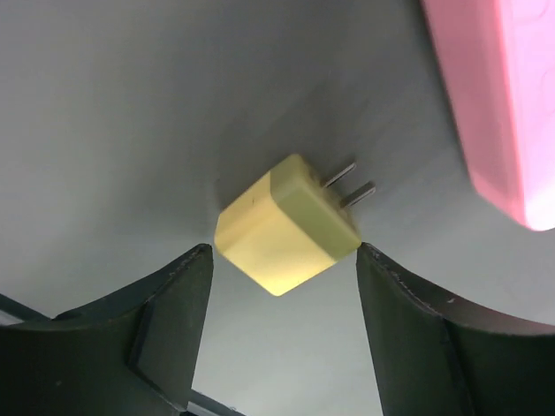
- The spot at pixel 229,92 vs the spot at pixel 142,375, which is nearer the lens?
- the spot at pixel 142,375
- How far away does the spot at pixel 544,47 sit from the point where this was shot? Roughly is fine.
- 0.08 meters
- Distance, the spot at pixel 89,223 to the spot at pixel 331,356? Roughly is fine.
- 0.15 meters
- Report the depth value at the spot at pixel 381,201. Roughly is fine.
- 0.15 meters
